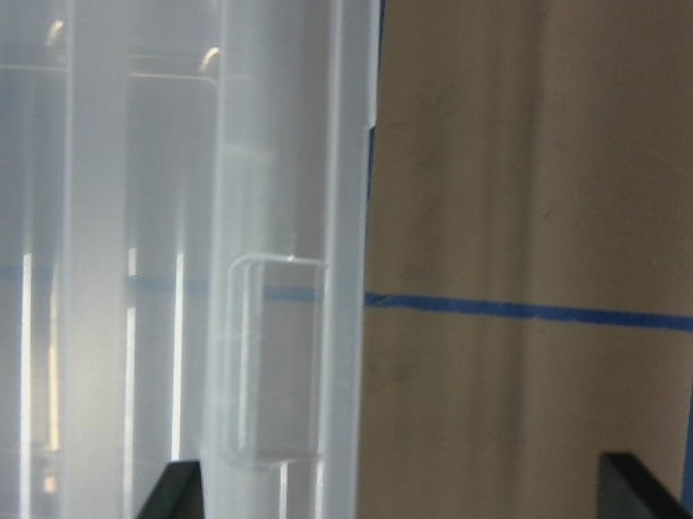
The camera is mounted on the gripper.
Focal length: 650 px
> Does the camera see the spot at pixel (671, 514) from a shorter distance than the spot at pixel (577, 176)?
Yes.
> Does the camera see the spot at pixel (343, 289) from a shorter distance than the spot at pixel (535, 448)?
Yes.
> how about the spot at pixel (633, 17), is it farther than 90 centimeters from the camera
No.
> depth of the spot at pixel (669, 378)
In cm, please.
It's about 44.3 centimeters away.
